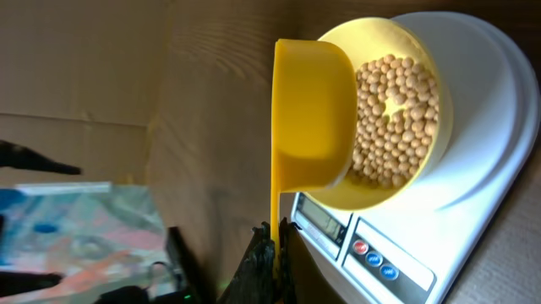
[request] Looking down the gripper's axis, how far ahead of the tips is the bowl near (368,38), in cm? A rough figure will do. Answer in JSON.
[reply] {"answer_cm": 12}
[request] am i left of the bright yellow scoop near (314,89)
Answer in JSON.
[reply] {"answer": true}
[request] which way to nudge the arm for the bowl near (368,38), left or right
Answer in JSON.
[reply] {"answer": "right"}
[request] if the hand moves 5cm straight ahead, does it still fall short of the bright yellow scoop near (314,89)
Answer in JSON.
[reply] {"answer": false}
